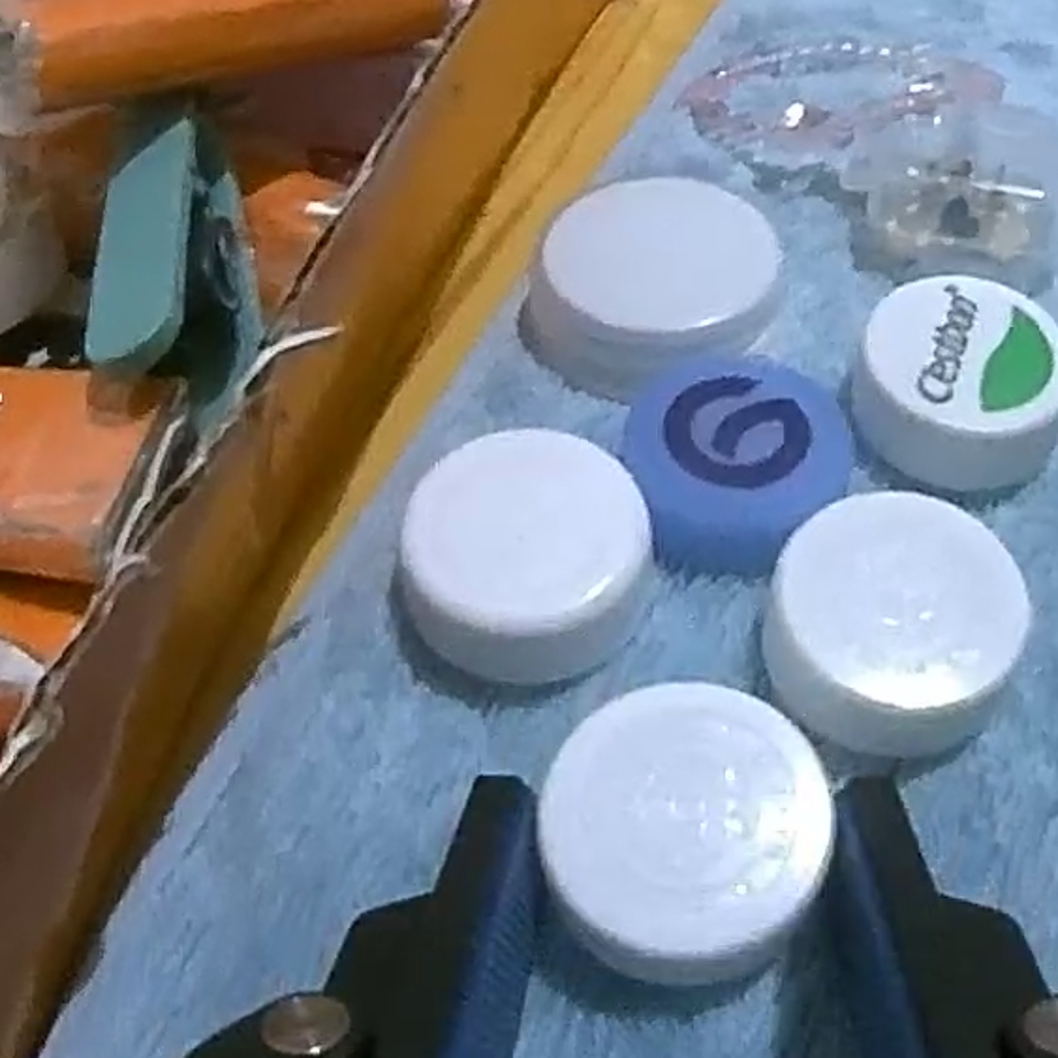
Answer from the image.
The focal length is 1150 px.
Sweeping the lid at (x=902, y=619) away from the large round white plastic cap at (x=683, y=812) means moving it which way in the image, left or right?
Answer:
Right
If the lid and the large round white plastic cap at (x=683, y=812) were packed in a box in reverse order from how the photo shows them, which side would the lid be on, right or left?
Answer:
Left
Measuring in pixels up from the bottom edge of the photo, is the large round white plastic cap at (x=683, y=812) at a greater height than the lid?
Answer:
No
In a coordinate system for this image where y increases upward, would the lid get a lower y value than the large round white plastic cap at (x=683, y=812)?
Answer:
No
